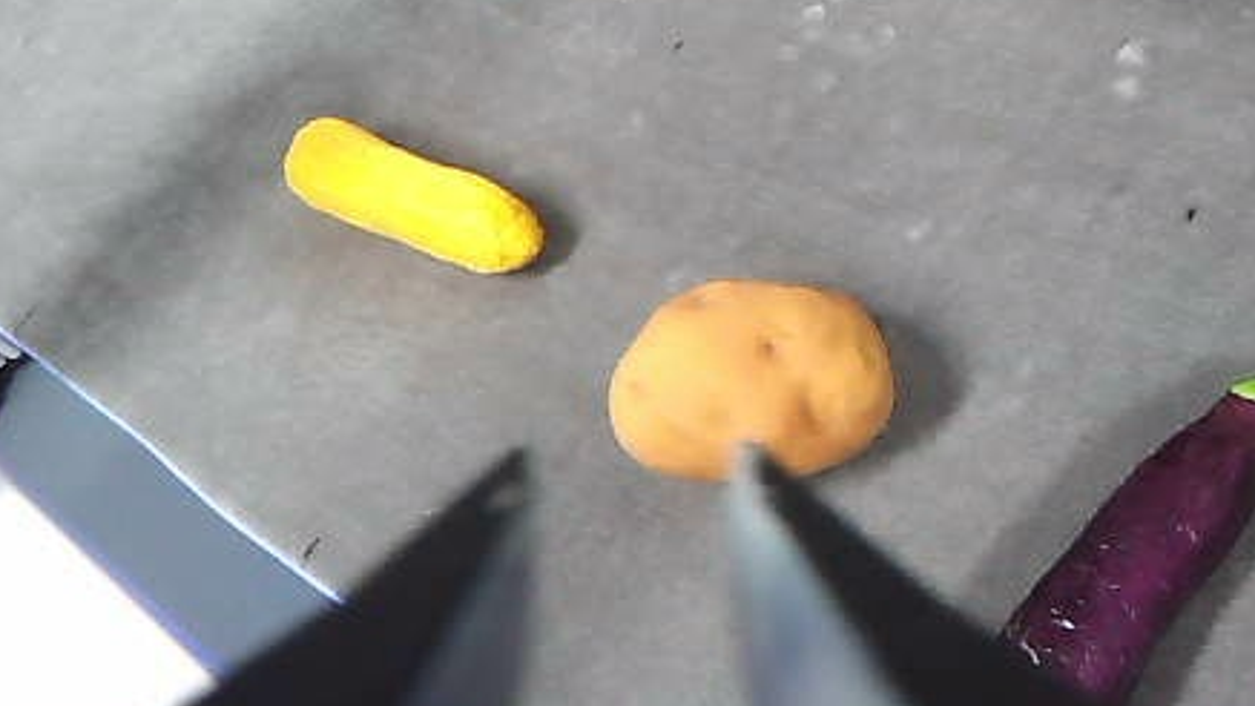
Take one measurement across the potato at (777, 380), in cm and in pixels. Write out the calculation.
Physical size ≈ 8.7 cm
Opposite edges: (613, 380), (891, 380)
Size in the image = 891 − 613 = 278 px
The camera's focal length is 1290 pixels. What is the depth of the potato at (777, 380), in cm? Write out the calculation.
Depth = focal length × physical size ÷ size in the image = 1290 × 8.7 ÷ 278 = 40.4 cm
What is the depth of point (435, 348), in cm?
50.9
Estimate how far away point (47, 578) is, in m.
0.53
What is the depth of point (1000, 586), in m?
0.38
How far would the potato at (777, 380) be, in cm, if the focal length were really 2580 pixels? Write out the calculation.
Depth = focal length × physical size ÷ size in the image = 2580 × 8.7 ÷ 278 = 80.7 cm
